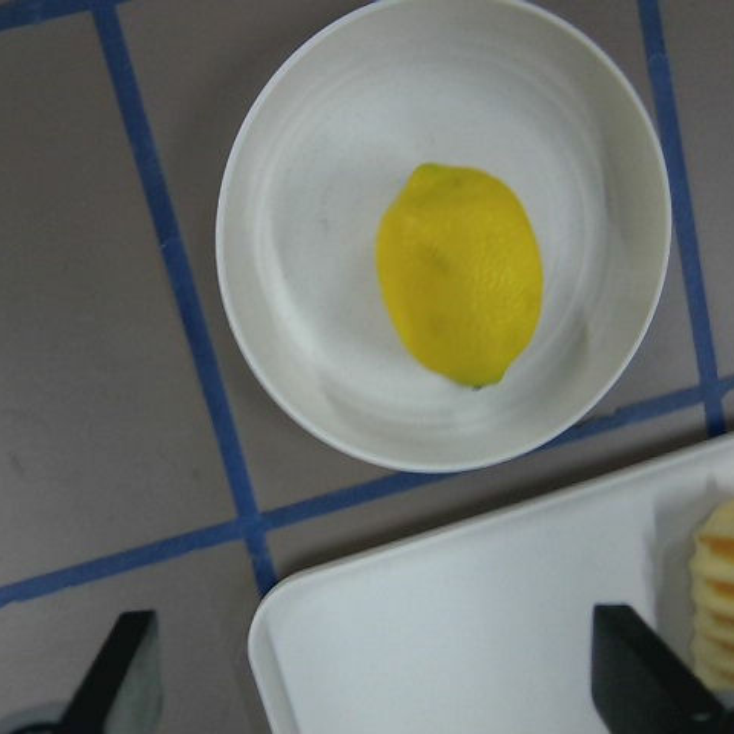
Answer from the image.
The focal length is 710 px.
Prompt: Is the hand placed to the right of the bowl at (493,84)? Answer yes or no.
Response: no

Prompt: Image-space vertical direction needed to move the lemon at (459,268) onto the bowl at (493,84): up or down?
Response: up

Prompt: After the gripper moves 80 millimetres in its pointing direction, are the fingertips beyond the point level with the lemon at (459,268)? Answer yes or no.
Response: no

